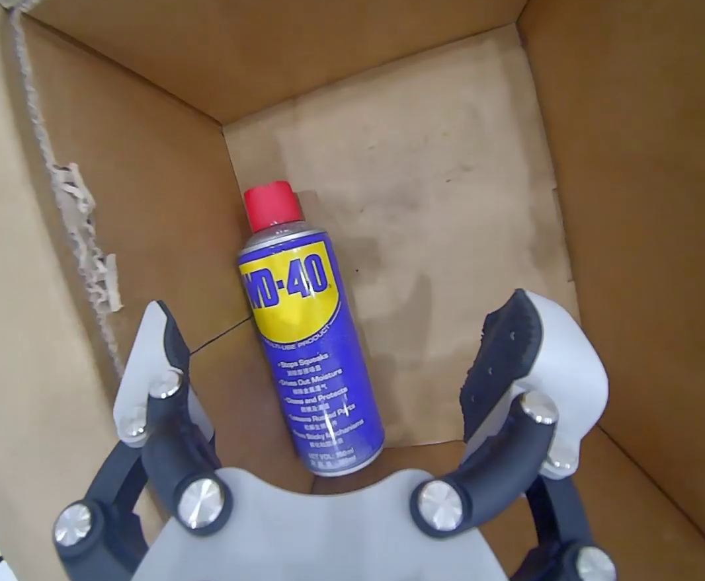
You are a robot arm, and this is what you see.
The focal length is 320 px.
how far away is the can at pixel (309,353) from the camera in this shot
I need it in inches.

7.6 in

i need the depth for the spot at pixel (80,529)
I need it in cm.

6.0 cm

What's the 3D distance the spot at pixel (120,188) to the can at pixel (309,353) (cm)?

12.8 cm

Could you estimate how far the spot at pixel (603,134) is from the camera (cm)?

15.4 cm

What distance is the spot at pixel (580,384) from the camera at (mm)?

75 mm

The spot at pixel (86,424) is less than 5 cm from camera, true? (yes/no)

no

